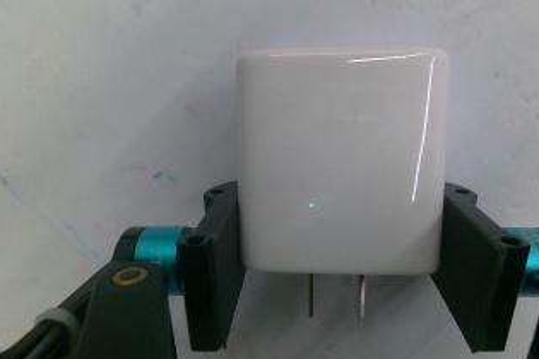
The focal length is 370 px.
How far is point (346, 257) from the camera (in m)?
0.078
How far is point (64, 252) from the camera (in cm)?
11.5
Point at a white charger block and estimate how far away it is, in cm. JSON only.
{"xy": [344, 106], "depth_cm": 7.3}
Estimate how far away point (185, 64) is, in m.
0.105
